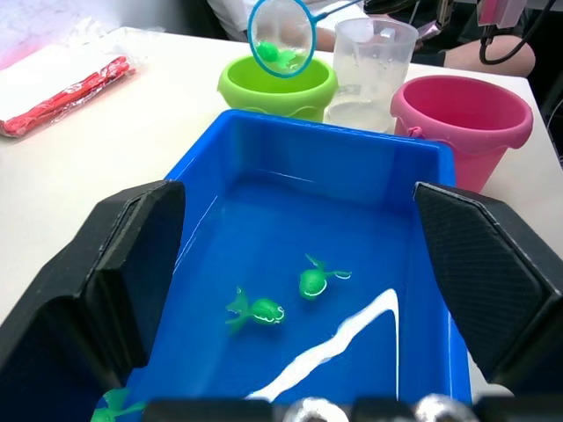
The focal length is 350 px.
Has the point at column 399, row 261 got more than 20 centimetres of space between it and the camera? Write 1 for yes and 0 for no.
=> 1
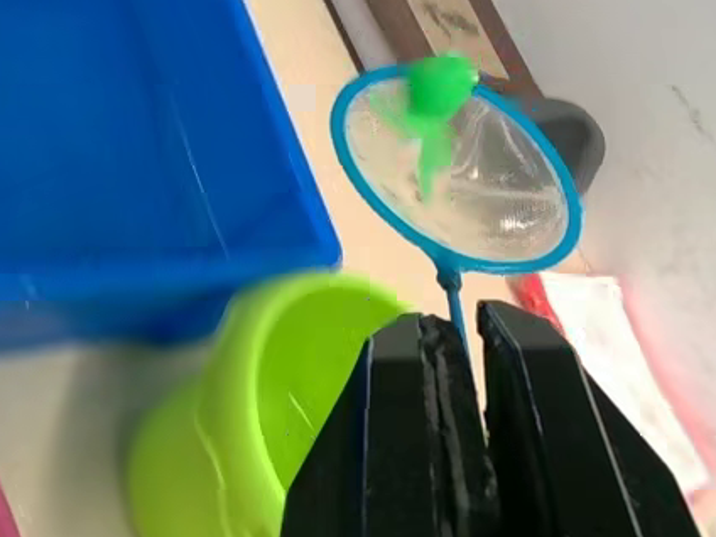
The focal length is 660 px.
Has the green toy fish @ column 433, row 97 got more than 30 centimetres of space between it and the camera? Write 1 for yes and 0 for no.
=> 0
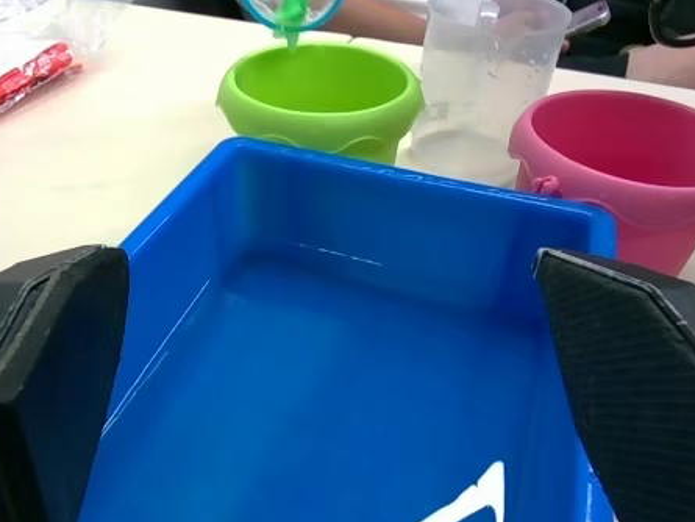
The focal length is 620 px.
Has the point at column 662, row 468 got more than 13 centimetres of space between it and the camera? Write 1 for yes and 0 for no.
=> 0
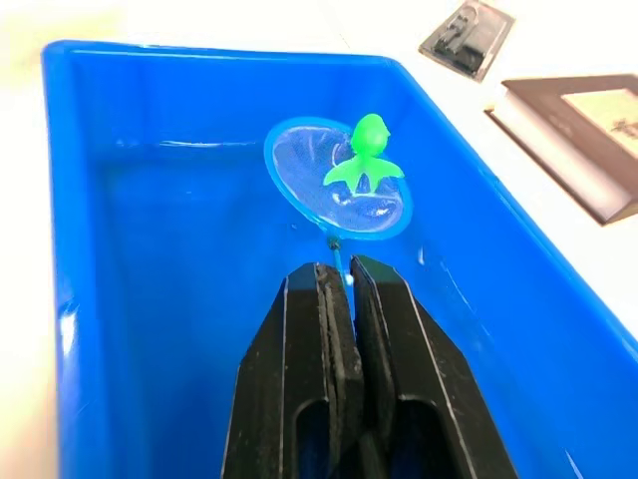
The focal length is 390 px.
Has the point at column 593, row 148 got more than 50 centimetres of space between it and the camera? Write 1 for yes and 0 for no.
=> 0
